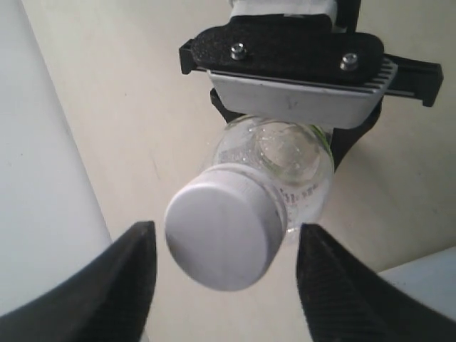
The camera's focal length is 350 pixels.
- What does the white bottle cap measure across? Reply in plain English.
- 4.2cm or so.
